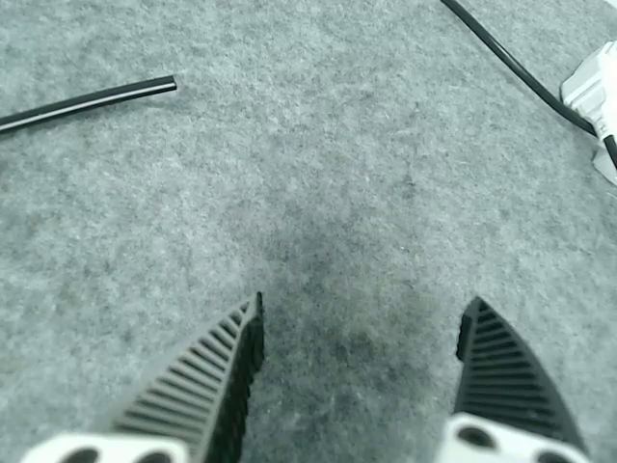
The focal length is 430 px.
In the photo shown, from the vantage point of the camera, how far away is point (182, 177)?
0.525 feet

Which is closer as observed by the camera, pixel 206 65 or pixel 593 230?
pixel 206 65

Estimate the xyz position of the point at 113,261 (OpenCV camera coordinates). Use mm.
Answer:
(-63, 10, 142)

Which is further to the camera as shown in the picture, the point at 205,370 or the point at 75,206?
the point at 75,206

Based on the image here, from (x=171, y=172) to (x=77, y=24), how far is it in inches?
2.70

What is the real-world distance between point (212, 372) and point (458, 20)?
258 mm

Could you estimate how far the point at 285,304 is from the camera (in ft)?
0.521

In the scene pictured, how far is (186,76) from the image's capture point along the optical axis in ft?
0.577

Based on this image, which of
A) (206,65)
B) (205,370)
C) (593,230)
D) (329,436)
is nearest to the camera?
(205,370)

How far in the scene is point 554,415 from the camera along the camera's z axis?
0.264 feet

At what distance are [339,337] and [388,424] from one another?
0.035m

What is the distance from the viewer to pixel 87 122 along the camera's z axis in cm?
15.4

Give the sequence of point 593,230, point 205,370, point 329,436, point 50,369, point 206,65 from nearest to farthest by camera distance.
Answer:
point 205,370, point 50,369, point 329,436, point 206,65, point 593,230

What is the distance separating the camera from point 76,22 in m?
0.166

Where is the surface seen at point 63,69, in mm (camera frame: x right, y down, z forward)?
(-88, -59, 157)

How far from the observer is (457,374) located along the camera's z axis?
0.576 feet

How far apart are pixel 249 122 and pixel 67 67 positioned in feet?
0.223

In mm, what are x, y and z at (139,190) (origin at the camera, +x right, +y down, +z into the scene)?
(-58, -15, 153)

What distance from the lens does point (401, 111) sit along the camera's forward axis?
0.216 meters

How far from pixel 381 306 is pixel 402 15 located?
0.169 meters

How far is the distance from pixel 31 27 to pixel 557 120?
0.274 meters

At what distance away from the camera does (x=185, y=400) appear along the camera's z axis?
0.082m
